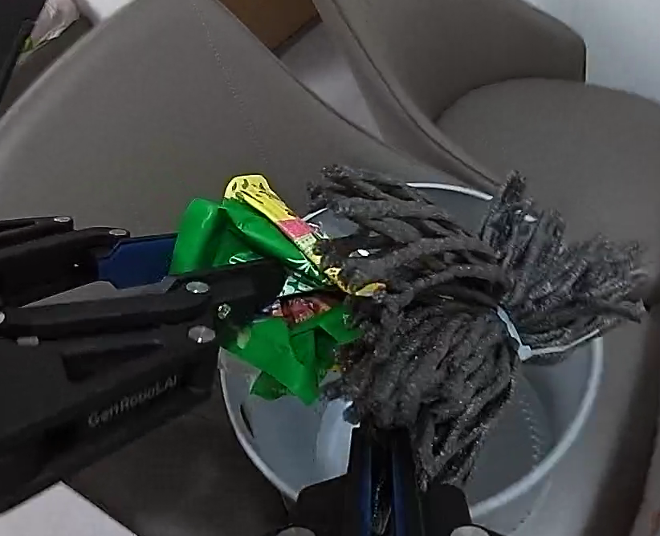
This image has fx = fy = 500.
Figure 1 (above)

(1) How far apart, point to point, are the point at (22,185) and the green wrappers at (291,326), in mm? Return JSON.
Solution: {"value_mm": 259}
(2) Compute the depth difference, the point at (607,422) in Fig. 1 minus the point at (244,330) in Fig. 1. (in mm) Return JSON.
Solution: {"value_mm": 295}
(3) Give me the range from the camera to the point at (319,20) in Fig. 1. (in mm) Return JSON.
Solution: {"value_mm": 2194}
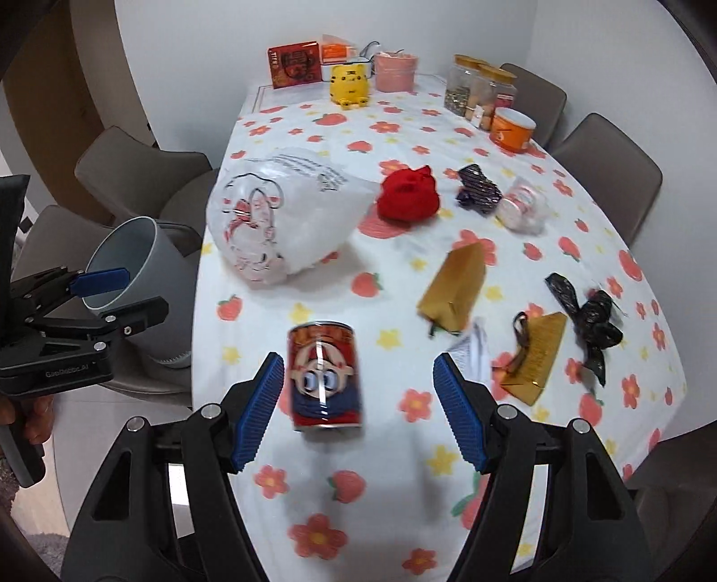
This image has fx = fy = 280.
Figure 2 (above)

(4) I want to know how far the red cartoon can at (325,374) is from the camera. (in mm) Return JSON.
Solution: {"value_mm": 213}
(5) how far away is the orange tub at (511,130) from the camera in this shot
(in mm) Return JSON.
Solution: {"value_mm": 485}
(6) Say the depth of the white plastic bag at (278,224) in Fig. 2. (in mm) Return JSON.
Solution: {"value_mm": 241}
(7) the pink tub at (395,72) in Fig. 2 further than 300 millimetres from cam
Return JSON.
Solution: {"value": true}
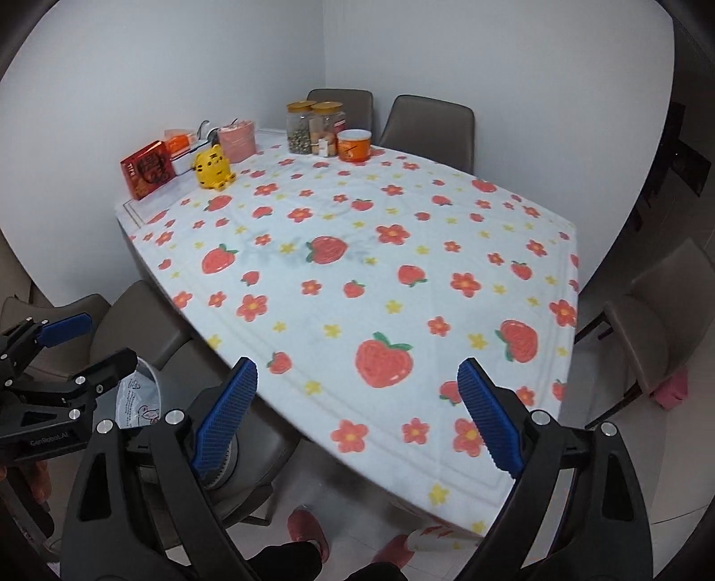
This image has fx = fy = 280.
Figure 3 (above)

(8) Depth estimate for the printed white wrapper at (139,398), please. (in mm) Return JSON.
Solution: {"value_mm": 364}
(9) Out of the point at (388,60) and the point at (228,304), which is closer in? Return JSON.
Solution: {"value": "point at (228,304)"}
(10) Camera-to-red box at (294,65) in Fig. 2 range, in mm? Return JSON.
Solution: {"value_mm": 729}
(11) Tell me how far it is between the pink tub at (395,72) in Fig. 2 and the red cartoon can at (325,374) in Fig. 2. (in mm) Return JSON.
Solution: {"value_mm": 868}
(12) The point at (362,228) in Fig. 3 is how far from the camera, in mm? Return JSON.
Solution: {"value_mm": 575}
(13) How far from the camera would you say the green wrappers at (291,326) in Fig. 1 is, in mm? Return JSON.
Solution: {"value_mm": 179}
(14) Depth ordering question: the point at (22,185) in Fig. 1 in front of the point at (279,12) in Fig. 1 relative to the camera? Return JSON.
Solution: {"value": true}
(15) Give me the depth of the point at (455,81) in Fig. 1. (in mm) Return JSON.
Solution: {"value_mm": 849}
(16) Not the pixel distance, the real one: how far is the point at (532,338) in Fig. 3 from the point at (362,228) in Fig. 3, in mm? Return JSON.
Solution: {"value_mm": 400}
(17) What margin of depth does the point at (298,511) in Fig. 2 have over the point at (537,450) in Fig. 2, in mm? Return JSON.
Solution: {"value_mm": 137}
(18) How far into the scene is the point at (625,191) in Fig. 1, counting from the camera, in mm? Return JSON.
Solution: {"value_mm": 650}
